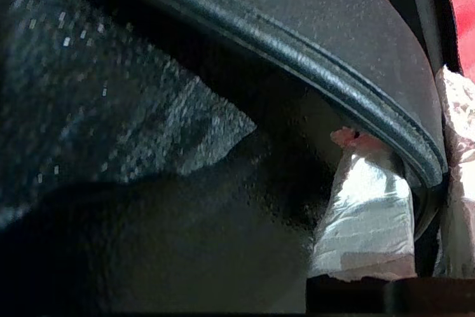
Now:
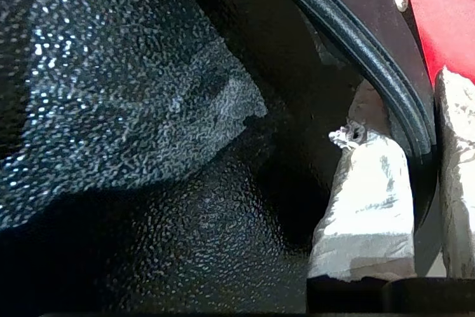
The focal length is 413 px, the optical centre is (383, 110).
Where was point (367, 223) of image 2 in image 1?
moved
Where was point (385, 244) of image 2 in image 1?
moved
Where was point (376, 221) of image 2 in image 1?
moved
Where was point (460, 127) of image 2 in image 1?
on the gripper
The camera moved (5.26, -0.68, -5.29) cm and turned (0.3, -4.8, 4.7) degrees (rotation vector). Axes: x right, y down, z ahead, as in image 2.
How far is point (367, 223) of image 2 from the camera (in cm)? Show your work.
Match in image 1: it moved, so can't triangulate
Depth by eye ≈ 8.2 cm
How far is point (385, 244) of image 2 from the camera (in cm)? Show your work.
Match in image 1: it moved, so can't triangulate
Depth by eye ≈ 7.9 cm
